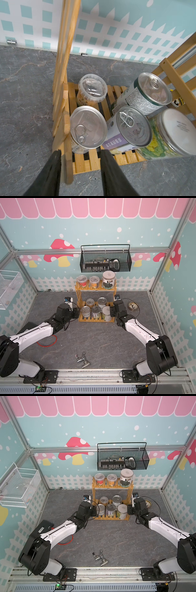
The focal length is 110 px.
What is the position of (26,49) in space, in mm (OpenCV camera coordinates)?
(-240, -152, 326)

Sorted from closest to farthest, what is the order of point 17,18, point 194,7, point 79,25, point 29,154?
1. point 29,154
2. point 17,18
3. point 79,25
4. point 194,7

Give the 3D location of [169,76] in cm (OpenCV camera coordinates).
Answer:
(18.2, -5.5, 32.3)

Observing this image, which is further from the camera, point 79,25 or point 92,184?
point 79,25

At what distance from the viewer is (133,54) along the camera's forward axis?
1.899ft

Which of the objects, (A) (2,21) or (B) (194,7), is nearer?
(A) (2,21)

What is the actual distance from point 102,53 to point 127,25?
136mm

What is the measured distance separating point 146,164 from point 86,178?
0.549 ft

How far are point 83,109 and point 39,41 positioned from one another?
12.84 inches

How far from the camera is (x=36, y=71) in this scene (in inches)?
11.97

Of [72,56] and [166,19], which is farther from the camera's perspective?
[166,19]

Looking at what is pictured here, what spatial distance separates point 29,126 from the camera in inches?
8.95

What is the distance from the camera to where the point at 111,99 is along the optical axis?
353 millimetres

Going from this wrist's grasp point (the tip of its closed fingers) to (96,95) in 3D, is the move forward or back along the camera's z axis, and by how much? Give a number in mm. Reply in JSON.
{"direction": "forward", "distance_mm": 154}

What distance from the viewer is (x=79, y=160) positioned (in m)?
0.23

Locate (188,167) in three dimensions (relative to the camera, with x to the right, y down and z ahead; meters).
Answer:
(0.251, 0.186, 0.366)

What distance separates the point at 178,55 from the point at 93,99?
0.807ft

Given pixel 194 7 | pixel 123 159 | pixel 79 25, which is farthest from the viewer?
pixel 194 7

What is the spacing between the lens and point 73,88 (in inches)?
12.11

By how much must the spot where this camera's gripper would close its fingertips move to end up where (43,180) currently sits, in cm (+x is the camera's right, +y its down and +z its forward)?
(-1.4, -0.4, -3.7)

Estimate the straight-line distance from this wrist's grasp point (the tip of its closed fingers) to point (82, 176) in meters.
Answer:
0.17

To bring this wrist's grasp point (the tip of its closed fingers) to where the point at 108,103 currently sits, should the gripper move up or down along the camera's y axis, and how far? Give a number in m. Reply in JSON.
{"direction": "up", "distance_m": 0.031}

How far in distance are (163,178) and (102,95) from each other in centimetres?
25.3

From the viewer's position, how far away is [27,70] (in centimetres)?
29.3

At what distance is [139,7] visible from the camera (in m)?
0.40

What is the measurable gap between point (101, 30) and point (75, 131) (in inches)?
14.91

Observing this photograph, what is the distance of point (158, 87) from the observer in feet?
0.84
